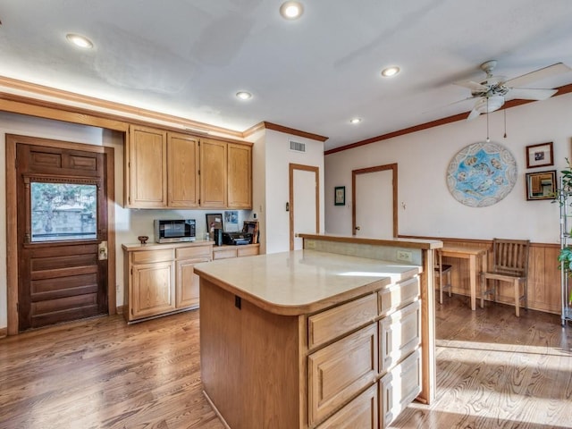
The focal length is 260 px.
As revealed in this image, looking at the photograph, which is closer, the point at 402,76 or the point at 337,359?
the point at 337,359

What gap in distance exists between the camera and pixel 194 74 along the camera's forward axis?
2.67 metres

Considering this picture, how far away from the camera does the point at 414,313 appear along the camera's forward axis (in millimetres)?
1690

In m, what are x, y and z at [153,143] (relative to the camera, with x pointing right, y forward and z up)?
(-1.73, 3.43, 0.93)

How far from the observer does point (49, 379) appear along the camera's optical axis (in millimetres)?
2102

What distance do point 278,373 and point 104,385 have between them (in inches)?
68.3

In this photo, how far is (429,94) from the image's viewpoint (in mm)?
3219

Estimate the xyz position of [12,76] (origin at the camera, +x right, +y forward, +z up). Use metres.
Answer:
(-2.79, 2.69, 1.41)

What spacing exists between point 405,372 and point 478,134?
12.1ft

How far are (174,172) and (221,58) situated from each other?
174 cm

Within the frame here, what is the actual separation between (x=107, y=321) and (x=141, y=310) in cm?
48

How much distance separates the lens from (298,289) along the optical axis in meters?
1.26

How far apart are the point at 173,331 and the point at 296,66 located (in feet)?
10.2

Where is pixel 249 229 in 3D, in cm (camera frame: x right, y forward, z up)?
(-59, 428, -24)

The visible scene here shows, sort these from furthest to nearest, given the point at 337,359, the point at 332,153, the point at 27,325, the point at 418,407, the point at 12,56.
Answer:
the point at 332,153 → the point at 27,325 → the point at 12,56 → the point at 418,407 → the point at 337,359

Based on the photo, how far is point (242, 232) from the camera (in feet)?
13.5

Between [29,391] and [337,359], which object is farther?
[29,391]

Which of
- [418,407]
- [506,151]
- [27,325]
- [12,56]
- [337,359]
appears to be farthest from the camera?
[506,151]

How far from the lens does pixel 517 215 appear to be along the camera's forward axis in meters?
3.53

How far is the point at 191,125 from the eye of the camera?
402 cm

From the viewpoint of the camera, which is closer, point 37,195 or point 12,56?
point 12,56

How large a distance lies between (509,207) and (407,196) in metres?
1.40

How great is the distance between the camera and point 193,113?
12.1ft
